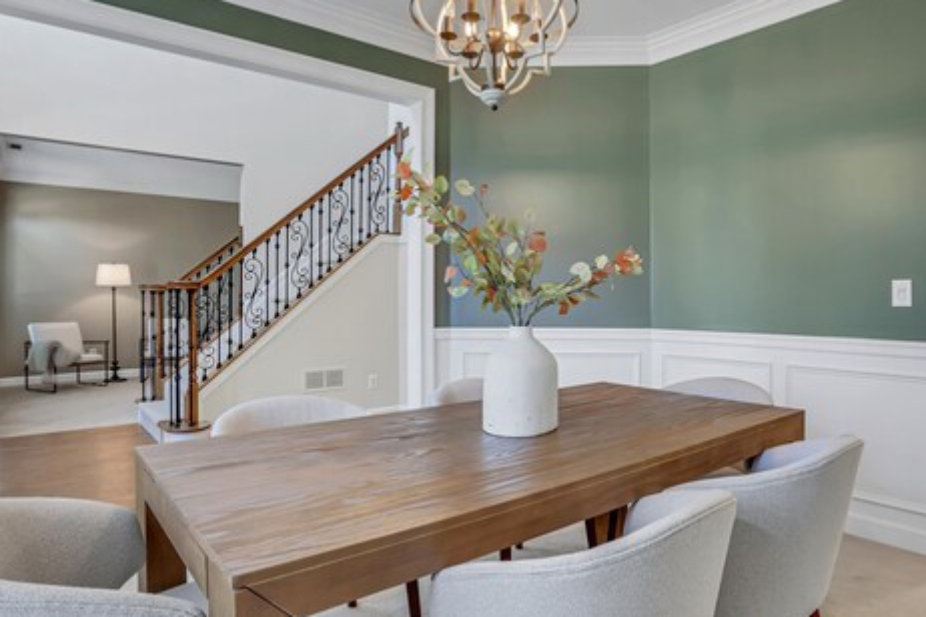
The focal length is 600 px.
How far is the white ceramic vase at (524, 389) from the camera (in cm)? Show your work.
Edge pixels: (519, 326), (519, 438)
Actual size ~ 32.9 cm
Apparent size = 438 - 326 = 112 px
Distance from the camera = focal length * actual size / apparent size = 600 * 32.9 / 112 = 176.2 cm
